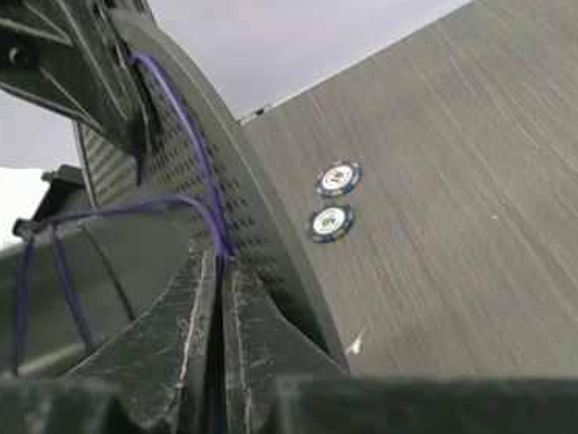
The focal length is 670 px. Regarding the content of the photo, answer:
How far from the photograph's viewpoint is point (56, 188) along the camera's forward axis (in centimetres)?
43.9

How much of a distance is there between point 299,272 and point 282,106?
55.9 centimetres

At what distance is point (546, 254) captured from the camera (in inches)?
16.71

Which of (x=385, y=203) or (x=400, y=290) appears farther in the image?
(x=385, y=203)

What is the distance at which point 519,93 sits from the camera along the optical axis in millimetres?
535

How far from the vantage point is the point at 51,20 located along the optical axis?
0.634 ft

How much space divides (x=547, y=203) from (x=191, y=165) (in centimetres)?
34.2

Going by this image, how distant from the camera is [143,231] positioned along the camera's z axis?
181 mm

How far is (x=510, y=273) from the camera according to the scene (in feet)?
1.40

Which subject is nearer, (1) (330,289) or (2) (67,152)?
(1) (330,289)

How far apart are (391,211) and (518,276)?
115 mm

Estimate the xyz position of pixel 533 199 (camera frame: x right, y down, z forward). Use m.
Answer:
(0.160, -0.012, 0.457)

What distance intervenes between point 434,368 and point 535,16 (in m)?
0.35

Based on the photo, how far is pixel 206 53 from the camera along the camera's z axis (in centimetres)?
72.4

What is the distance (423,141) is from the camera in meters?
0.55

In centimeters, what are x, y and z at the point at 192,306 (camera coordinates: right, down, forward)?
(-1.6, 1.5, 11.0)

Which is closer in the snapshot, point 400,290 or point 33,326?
point 33,326
